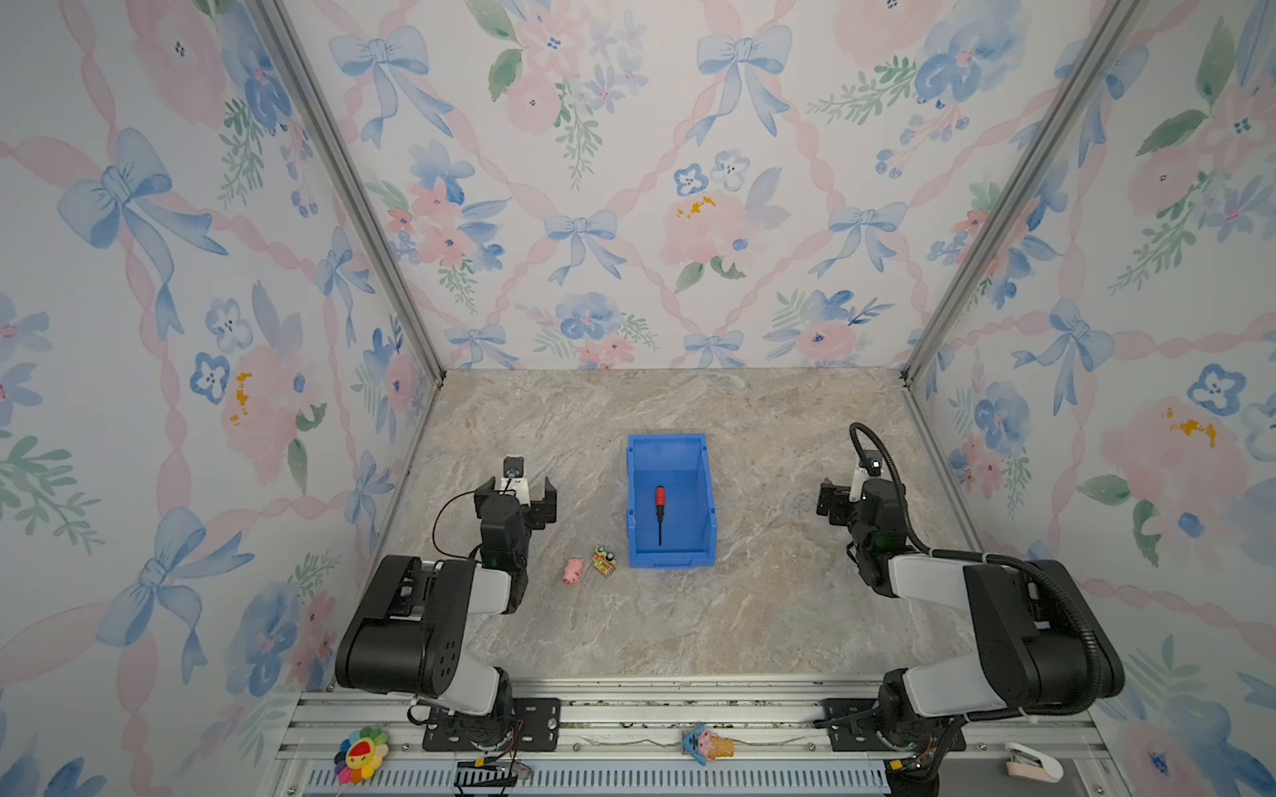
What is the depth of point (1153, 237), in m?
0.667
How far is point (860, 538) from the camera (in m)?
0.766
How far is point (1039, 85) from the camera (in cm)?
78.5
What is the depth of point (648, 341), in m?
1.194
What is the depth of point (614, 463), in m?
1.063
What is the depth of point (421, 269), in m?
1.032
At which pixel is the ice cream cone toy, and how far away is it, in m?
(704, 745), 0.712 m
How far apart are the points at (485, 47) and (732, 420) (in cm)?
80.9
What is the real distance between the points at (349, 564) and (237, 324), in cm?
48.8
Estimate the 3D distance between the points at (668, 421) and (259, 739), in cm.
86.6
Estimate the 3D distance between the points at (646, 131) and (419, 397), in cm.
78.6
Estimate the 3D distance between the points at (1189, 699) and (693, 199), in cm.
101.2
